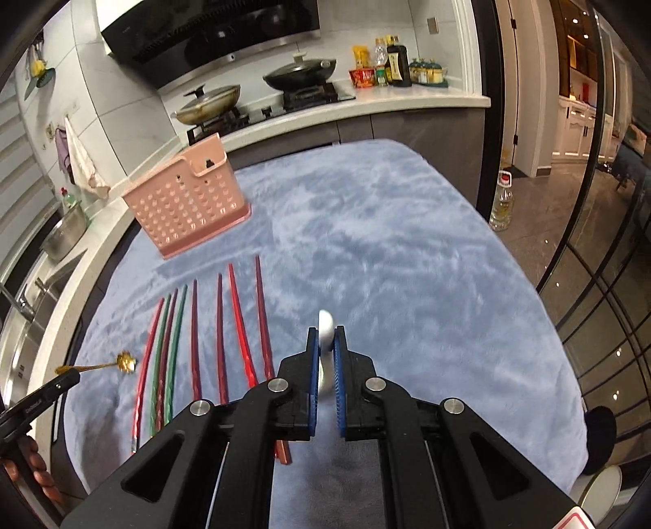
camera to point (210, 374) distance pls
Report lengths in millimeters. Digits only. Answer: 220
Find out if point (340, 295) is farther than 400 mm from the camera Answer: no
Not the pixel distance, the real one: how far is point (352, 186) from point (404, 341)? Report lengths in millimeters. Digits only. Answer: 263
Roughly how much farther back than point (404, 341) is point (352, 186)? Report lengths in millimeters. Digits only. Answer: 176
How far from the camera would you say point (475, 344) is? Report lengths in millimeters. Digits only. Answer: 180
